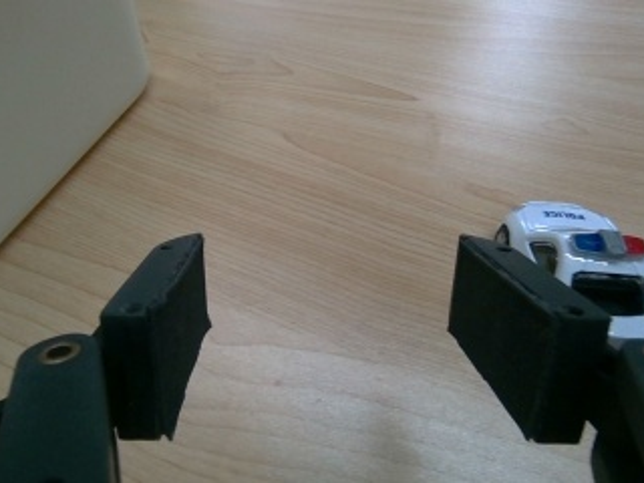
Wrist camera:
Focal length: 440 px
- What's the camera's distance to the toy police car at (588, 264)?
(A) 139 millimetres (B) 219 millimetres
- A
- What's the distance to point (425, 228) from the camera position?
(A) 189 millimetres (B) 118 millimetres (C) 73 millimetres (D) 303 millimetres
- A
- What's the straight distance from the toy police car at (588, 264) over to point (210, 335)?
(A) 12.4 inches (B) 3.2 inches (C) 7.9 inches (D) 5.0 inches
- D
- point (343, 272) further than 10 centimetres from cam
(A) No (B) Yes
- B
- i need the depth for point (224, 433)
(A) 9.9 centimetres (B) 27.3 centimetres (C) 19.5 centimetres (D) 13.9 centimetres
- D
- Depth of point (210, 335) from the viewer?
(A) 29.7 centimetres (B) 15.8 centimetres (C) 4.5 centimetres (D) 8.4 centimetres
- B
